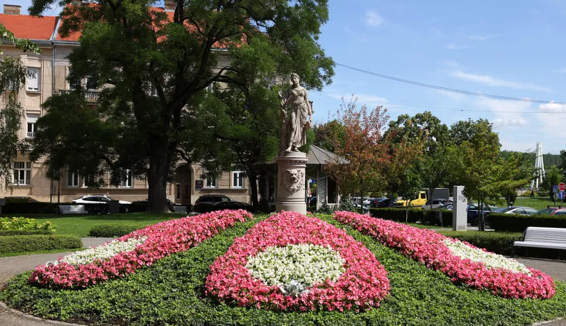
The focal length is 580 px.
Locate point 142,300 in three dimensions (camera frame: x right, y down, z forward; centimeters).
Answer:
(-201, 198, 838)

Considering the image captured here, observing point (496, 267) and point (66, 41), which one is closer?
point (496, 267)

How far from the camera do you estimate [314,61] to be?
29.1m

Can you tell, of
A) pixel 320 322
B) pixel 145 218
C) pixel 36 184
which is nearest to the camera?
pixel 320 322

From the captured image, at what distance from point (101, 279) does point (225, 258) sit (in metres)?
2.04

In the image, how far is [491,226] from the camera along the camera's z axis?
24.1 m

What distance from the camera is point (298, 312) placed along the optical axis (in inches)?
315

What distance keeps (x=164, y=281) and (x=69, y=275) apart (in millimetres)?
1618

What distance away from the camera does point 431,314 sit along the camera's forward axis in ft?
26.4

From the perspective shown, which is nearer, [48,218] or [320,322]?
[320,322]

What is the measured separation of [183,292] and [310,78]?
2236 centimetres

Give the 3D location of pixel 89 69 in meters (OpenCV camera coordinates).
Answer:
(-9.19, -4.49, 27.67)

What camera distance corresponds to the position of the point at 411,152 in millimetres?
31408

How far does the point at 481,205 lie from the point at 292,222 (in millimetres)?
15272

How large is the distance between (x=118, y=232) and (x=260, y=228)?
1081 cm

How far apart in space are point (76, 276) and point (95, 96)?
41.7 meters

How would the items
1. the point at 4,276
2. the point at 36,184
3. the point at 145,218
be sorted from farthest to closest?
1. the point at 36,184
2. the point at 145,218
3. the point at 4,276

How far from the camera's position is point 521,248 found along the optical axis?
55.1 feet

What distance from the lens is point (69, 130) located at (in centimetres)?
3006

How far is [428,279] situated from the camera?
31.0ft

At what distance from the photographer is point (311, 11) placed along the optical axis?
95.4 feet

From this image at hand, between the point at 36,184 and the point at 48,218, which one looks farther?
the point at 36,184

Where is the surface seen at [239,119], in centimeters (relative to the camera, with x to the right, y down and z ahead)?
(-262, -261, 3473)
